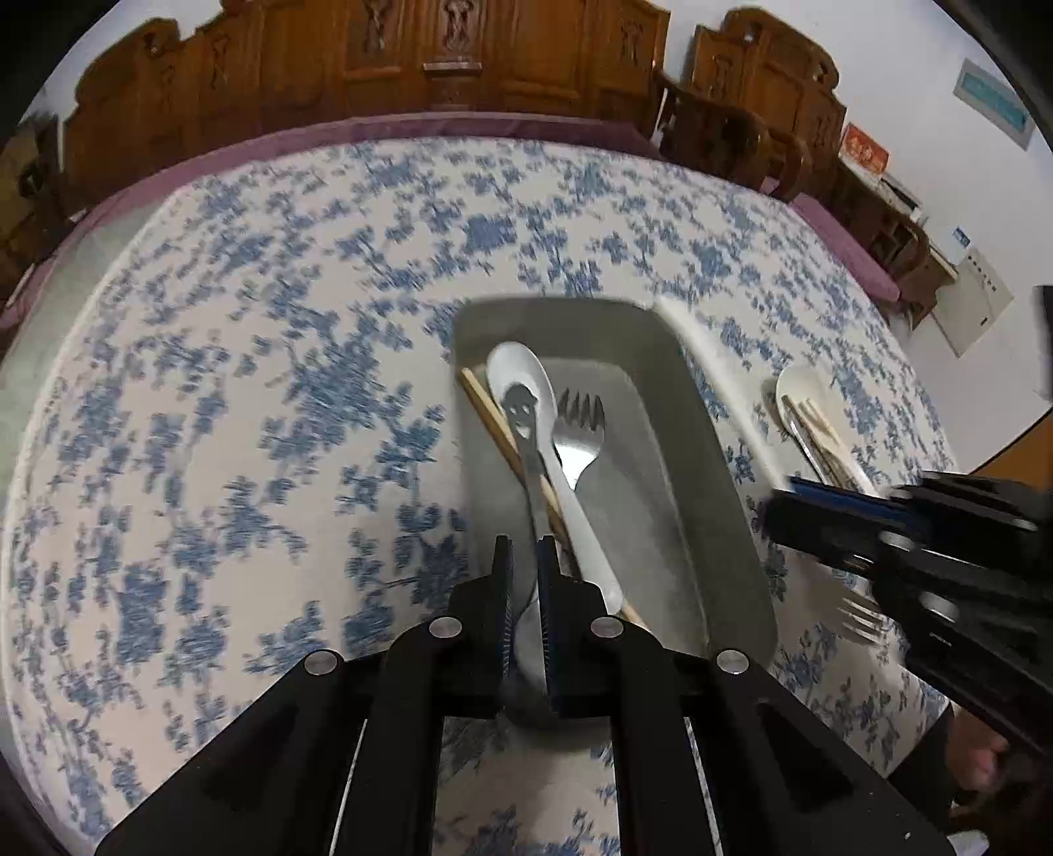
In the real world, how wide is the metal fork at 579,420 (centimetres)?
about 2.7 centimetres

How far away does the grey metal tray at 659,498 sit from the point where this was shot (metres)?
about 0.220 metres

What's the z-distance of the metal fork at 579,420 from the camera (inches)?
about 8.6 inches

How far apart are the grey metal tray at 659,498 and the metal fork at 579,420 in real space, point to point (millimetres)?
about 64 millimetres

